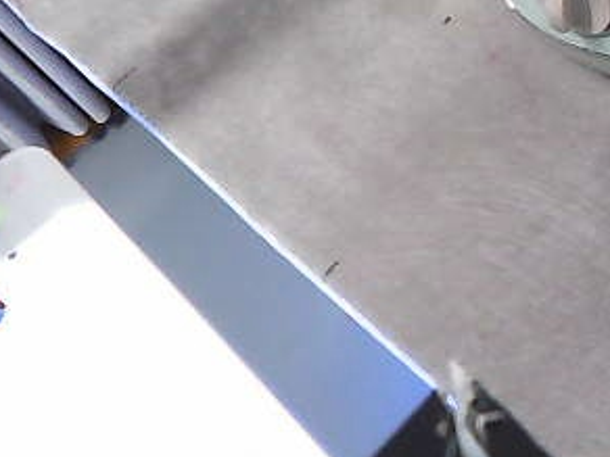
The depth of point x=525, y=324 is 0.40 metres.
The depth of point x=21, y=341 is 0.53 metres.
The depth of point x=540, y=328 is 0.39 metres.
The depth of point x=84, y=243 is 0.55 metres.
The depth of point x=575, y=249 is 0.41 metres.
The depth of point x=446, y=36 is 0.51 metres.
